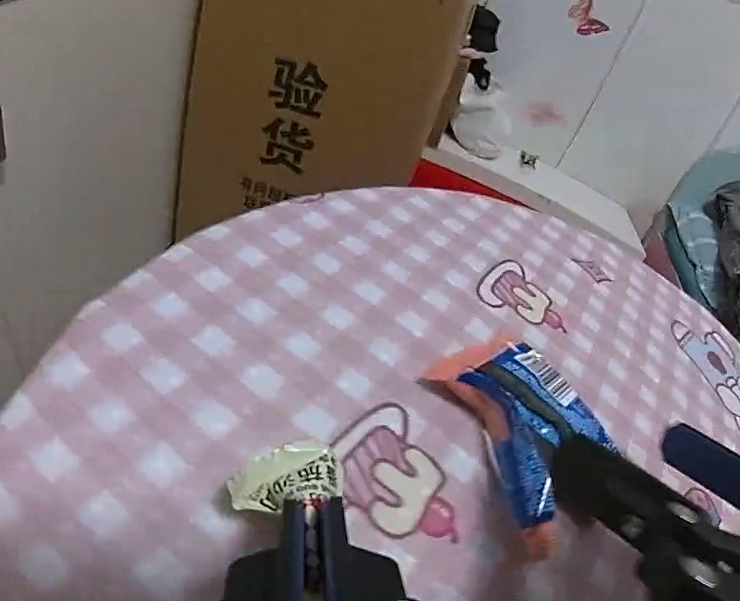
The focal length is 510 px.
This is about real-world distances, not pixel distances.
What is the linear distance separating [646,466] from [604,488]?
11.7 cm

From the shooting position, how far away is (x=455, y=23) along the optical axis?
72.8cm

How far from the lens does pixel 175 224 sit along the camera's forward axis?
111.6 cm

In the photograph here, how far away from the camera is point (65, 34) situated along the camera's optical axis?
1.699 ft

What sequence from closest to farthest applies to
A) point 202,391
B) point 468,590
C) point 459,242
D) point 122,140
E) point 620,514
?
point 620,514, point 468,590, point 202,391, point 459,242, point 122,140

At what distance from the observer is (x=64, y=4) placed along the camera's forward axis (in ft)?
1.597

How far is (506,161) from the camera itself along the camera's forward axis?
4.378 ft

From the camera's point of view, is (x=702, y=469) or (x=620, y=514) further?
(x=702, y=469)

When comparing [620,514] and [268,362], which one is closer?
[620,514]

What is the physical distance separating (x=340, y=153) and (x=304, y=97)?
0.122m

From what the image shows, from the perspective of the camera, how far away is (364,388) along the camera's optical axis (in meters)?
0.182

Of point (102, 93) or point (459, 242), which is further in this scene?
point (102, 93)

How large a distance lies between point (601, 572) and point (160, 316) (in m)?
0.192

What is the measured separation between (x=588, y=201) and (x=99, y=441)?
1465mm

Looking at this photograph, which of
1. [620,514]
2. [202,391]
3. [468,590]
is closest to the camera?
[620,514]

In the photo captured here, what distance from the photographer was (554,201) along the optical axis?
1249 millimetres

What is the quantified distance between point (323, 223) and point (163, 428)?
0.461ft

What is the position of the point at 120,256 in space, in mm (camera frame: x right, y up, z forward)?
(-495, 104, 929)

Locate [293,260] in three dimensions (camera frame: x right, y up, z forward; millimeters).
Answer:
(-34, 18, 224)

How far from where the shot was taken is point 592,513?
0.116m

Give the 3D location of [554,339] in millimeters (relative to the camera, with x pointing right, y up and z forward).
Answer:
(94, -17, 245)

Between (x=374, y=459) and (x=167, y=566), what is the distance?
0.247 ft

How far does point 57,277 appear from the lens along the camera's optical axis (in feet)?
2.431
